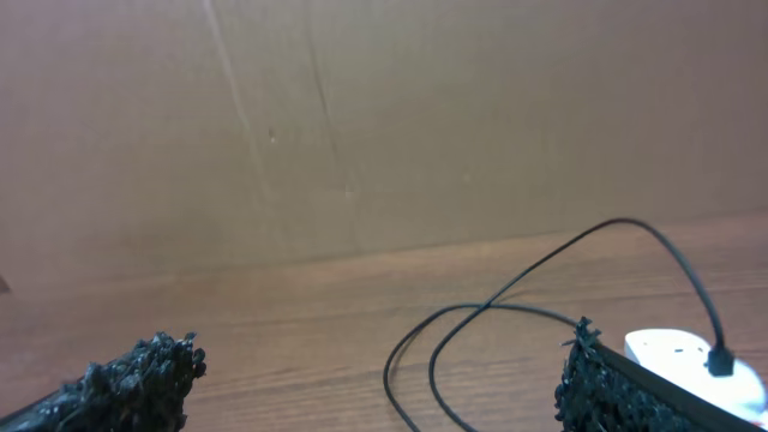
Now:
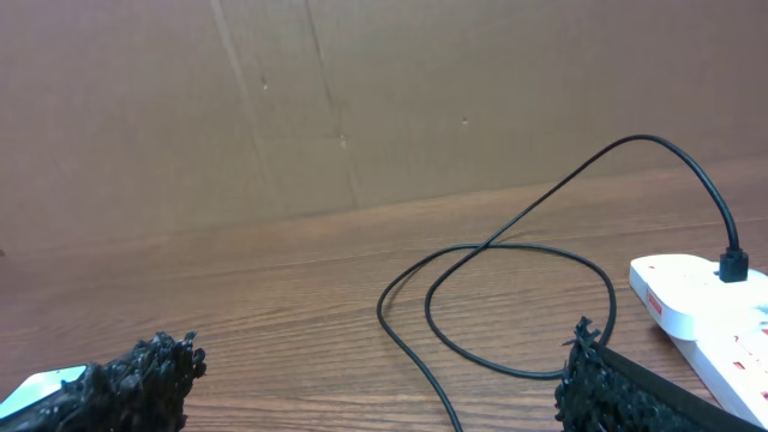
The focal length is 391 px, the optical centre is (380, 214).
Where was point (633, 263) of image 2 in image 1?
[627, 337]
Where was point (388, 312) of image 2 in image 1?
[393, 377]
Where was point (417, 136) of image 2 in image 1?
[419, 189]
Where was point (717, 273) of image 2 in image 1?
[706, 364]
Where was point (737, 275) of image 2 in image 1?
[724, 370]
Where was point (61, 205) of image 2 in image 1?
[72, 247]
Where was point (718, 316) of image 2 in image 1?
hidden
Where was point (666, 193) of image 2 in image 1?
[660, 253]
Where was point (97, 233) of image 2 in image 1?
[106, 273]
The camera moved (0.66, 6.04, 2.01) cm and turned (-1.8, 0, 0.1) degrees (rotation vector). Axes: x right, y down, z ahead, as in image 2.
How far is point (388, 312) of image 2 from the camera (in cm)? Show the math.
Same point in image 1: (393, 377)
Lens distortion: small
Without the rotation = (393, 377) rotated by (1.8, 0, -0.1) degrees = (393, 363)
Shift in y = 363 − 312 = 51 px
Pixels from centre = 363 − 214 = 149 px
Depth = (focal length × move down − pixels from centre × move ahead) / shift = (391 × 6.04 − 149 × 2.01) / 51 = (2361.64 − 299.49) / 51 = 2062.15 / 51 = 40.4 cm
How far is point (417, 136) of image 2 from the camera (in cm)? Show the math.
Same point in image 1: (419, 189)
Lens distortion: small
Without the rotation = (419, 189) rotated by (1.8, 0, -0.1) degrees = (419, 177)
Shift in y = 177 − 136 = 41 px
Pixels from centre = 177 − 214 = -37 px
Depth = (focal length × move down − pixels from centre × move ahead) / shift = (391 × 6.04 − (-37) × 2.01) / 41 = (2361.64 − (-74.37)) / 41 = 2436.01 / 41 = 59.4 cm
